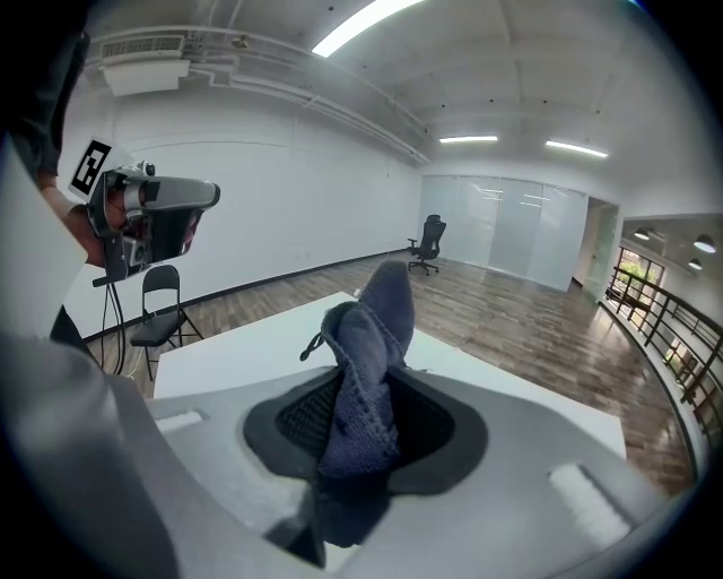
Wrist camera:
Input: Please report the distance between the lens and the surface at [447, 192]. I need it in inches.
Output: The camera is 151.4 in from the surface at [447, 192].
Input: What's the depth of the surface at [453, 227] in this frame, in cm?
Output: About 400.1 cm from the camera.
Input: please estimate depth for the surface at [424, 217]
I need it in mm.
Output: About 4484 mm from the camera.
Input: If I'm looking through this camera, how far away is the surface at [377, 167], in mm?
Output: That's 3277 mm.
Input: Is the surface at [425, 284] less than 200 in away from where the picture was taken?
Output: yes
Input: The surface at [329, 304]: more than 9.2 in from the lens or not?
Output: yes
